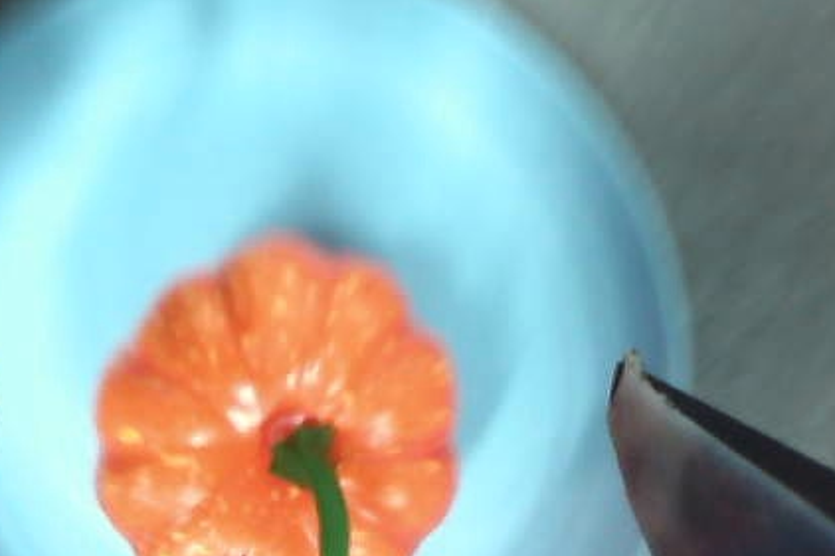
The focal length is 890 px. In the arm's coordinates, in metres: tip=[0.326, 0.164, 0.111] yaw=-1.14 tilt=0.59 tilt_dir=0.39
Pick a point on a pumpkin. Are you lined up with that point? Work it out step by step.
Pumpkin: at (278, 422)
Where the gripper would land: (294, 391)
Offset right in the image: about -0.003 m
Offset up in the image: about -0.006 m
Image right, in the arm's axes = (cos(yaw), sin(yaw)) = (cos(-1.14), sin(-1.14)) = (0.418, -0.909)
Image up, in the arm's axes = (-sin(yaw), cos(yaw)) = (0.909, 0.418)
Move = offset right * image right + offset up * image up = -0.003 * (0.418, -0.909) + (-0.006) * (0.909, 0.418) = (-0.007, 0.000) m
Target = tip + move = (0.326, 0.164) + (-0.007, 0.000) = (0.319, 0.164) m
Distance to move = sqrt((-0.007)^2 + 0.000^2) = 0.007 m
Lined up (within 0.02 m)? 0.007 < 0.02, so yes
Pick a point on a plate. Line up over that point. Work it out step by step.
Plate: at (248, 99)
Where the gripper would land: (294, 391)
Offset right in the image: about -0.012 m
Offset up in the image: about 0.077 m
Image right, in the arm's axes = (cos(yaw), sin(yaw)) = (cos(-1.14), sin(-1.14)) = (0.418, -0.909)
Image up, in the arm's axes = (-sin(yaw), cos(yaw)) = (0.909, 0.418)
Move = offset right * image right + offset up * image up = -0.012 * (0.418, -0.909) + 0.077 * (0.909, 0.418) = (0.065, 0.043) m
Target = tip + move = (0.326, 0.164) + (0.065, 0.043) = (0.391, 0.207) m
Distance to move = sqrt(0.065^2 + 0.043^2) = 0.078 m
Lined up to begin with (within 0.02 m)? 0.078 >= 0.02, so no
